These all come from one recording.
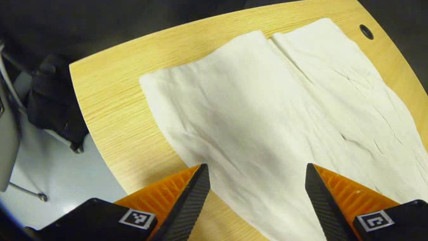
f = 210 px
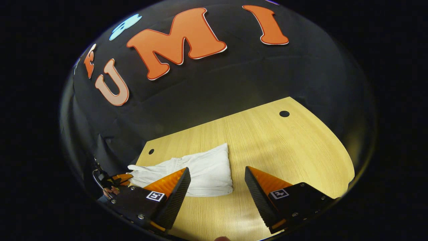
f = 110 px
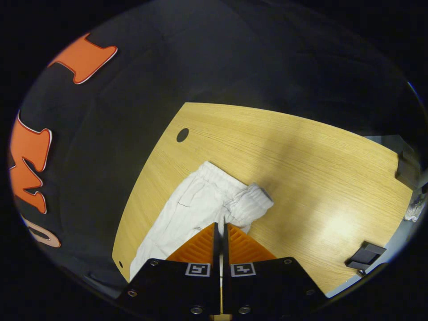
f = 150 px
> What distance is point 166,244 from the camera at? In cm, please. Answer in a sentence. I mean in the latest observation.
The distance between the lens and point 166,244 is 28.4 cm.
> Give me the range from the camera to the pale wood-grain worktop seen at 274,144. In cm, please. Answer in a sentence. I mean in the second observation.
Looking through the camera, the pale wood-grain worktop seen at 274,144 is about 36.3 cm away.
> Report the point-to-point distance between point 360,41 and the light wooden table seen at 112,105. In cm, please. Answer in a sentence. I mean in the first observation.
The real-world distance between point 360,41 and the light wooden table seen at 112,105 is approximately 53.2 cm.
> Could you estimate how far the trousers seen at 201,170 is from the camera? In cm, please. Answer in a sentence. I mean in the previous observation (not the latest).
The trousers seen at 201,170 lies at roughly 35.4 cm from the camera.
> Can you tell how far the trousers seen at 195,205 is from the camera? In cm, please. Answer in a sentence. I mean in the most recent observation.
From where the picture was taken, the trousers seen at 195,205 is about 28.7 cm away.
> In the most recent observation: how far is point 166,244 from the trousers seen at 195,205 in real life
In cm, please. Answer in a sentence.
In the real scene, the trousers seen at 195,205 and point 166,244 are separated by 15.0 cm, point to point.
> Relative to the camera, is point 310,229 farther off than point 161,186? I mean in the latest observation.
nope
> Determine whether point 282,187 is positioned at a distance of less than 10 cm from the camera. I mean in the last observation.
nope
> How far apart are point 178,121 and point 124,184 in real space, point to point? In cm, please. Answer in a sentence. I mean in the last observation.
In the real scene, point 178,121 and point 124,184 are separated by 34.9 cm, point to point.
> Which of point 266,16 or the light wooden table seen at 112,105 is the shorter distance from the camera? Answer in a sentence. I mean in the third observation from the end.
Of point 266,16 and the light wooden table seen at 112,105, the shallower in depth is the light wooden table seen at 112,105.
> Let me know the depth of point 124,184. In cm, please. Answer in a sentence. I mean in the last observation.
The camera sees point 124,184 at a depth of 48.4 cm.
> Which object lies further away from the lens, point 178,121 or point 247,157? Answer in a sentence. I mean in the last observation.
Measured from the camera, the farther of point 178,121 and point 247,157 is point 178,121.
